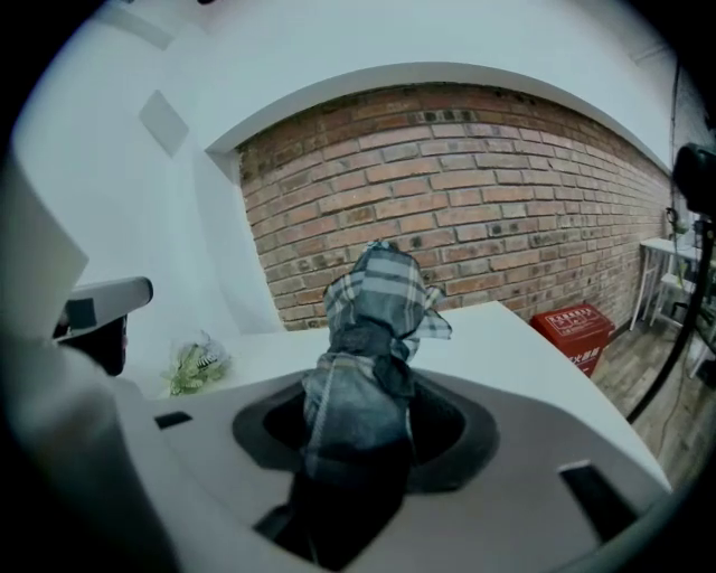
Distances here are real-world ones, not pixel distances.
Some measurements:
Any idea how far pixel <411, 174> is from pixel <352, 264>? Reply in plain English. -> Pixel <411, 174> and pixel <352, 264> sit about 0.355 m from each other.
Give me the depth of pixel <477, 368>. Reply in plain English. -> The estimated depth of pixel <477, 368> from the camera is 0.205 m.
Pixel <349, 179> — depth? Reply in plain English. -> The range from the camera to pixel <349, 179> is 0.495 m.
Pixel <302, 255>: how much farther than pixel <383, 351>? Reply in plain English. -> In this image, pixel <302, 255> is behind pixel <383, 351> by roughly 0.496 m.
Please report the distance between the lens and pixel <411, 174>. Reply in plain English. -> Pixel <411, 174> has a depth from the camera of 0.469 m.
Estimate how far from the lens pixel <352, 264> is. Reply in plain English. -> The camera is separated from pixel <352, 264> by 0.572 m.
